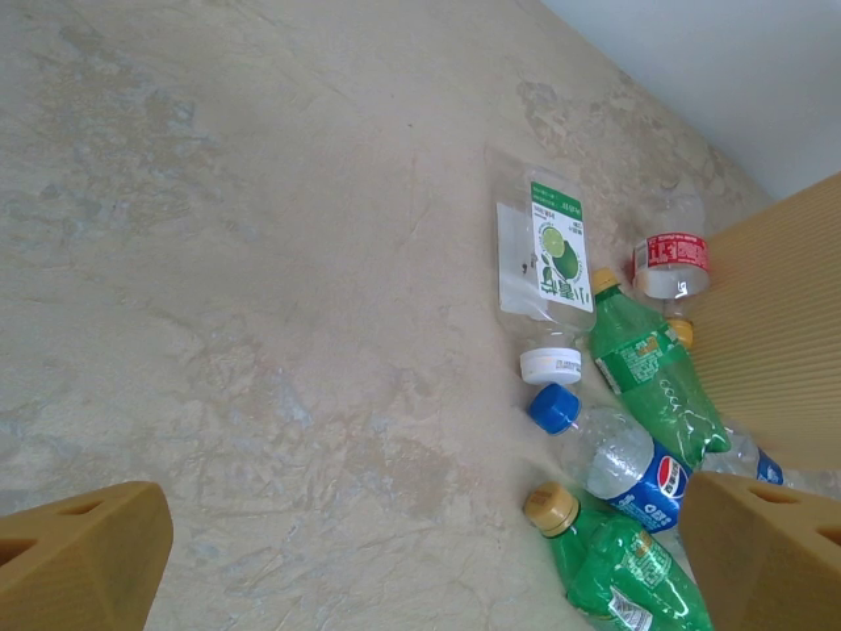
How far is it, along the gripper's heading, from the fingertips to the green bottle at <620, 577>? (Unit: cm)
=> 14.3
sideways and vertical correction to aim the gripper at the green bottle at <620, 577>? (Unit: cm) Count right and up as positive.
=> [12.6, -21.5]
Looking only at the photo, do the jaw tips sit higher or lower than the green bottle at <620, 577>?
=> higher
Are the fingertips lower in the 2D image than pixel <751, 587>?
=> no
